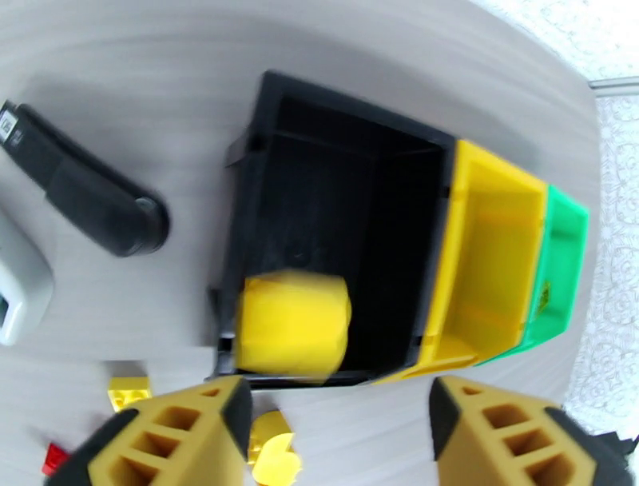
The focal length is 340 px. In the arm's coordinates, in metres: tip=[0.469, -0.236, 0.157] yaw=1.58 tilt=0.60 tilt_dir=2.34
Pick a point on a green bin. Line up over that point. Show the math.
Green bin: at (562, 264)
Spot straight below the gripper: (236, 292)
Offset right in the picture ≈ 0.333 m
Offset up in the picture ≈ 0.002 m
Picture right, in the arm's axes = (cos(yaw), sin(yaw)) = (cos(1.58), sin(1.58)) = (-0.009, 1.000)
Picture up, in the arm's axes = (-sin(yaw), cos(yaw)) = (-1.000, -0.009)
Move = offset right × picture right + offset up × picture up = 0.333 × (-0.009, 1.000) + 0.002 × (-1.000, -0.009) = (-0.005, 0.333) m
Goal = tip + move = (0.469, -0.236) + (-0.005, 0.333) = (0.464, 0.097) m
Distance to move = √((-0.005)² + 0.333²) = 0.333 m
Already lined up (within 0.02 m)? 0.333 ≥ 0.02, so no
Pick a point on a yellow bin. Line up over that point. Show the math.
Yellow bin: at (487, 241)
Spot straight below the gripper: (236, 292)
Offset right in the picture ≈ 0.217 m
Offset up in the picture ≈ 0.030 m
Picture right, in the arm's axes = (cos(yaw), sin(yaw)) = (cos(1.58), sin(1.58)) = (-0.009, 1.000)
Picture up, in the arm's axes = (-sin(yaw), cos(yaw)) = (-1.000, -0.009)
Move = offset right × picture right + offset up × picture up = 0.217 × (-0.009, 1.000) + 0.030 × (-1.000, -0.009) = (-0.032, 0.217) m
Goal = tip + move = (0.469, -0.236) + (-0.032, 0.217) = (0.437, -0.019) m
Distance to move = √((-0.032)² + 0.217²) = 0.219 m
Already lined up (within 0.02 m)? 0.219 ≥ 0.02, so no
